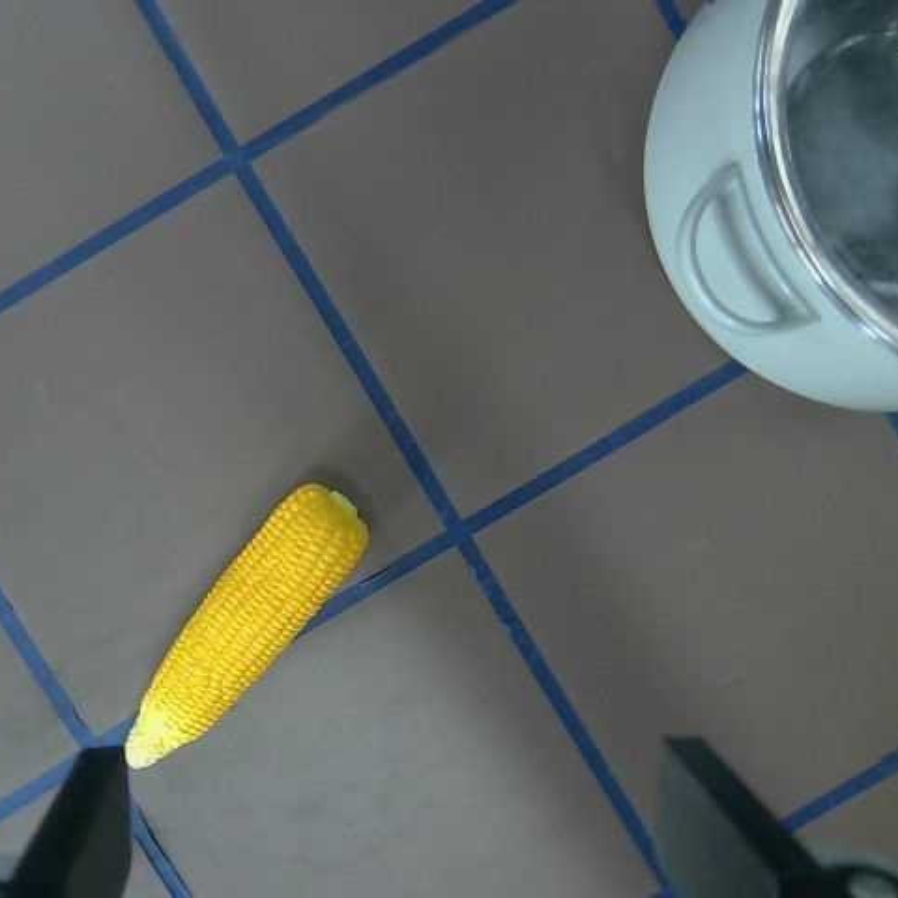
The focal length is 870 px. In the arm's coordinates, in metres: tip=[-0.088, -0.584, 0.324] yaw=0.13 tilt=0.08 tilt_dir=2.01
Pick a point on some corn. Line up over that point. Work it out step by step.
Corn: pixel (249, 622)
Spot straight below the gripper: (355, 547)
Gap right in the image ≈ -0.053 m
Gap up in the image ≈ -0.037 m
Image right, in the arm's axes = (cos(yaw), sin(yaw)) = (cos(0.13), sin(0.13)) = (0.992, 0.130)
Image up, in the arm's axes = (-sin(yaw), cos(yaw)) = (-0.130, 0.992)
Move = gap right × image right + gap up × image up = -0.053 × (0.992, 0.130) + (-0.037) × (-0.130, 0.992) = (-0.048, -0.044) m
Goal = tip + move = (-0.088, -0.584) + (-0.048, -0.044) = (-0.136, -0.628) m
Distance to move = √((-0.048)² + (-0.044)²) = 0.065 m
Lined up before moving (within 0.02 m)? 0.065 ≥ 0.02, so no
